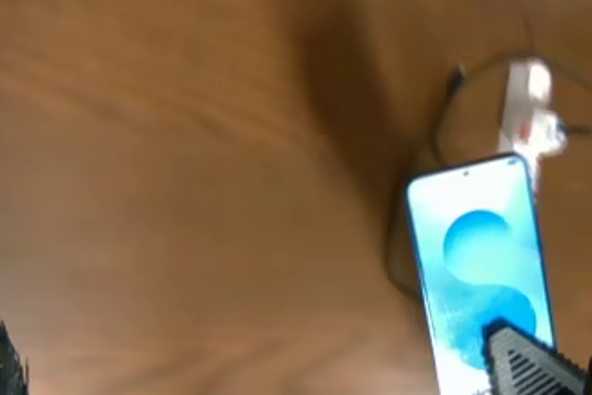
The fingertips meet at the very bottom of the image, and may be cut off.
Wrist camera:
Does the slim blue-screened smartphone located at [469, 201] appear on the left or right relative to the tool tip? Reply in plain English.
The side of the gripper that the slim blue-screened smartphone located at [469, 201] is on is the right.
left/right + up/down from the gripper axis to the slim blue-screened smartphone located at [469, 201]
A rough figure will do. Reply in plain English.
The alignment correction needed for the slim blue-screened smartphone located at [469, 201] in the gripper's frame is 9 cm to the right and 9 cm down.
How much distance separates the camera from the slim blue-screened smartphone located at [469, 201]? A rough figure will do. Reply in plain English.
The z-distance from the camera to the slim blue-screened smartphone located at [469, 201] is 34 cm.
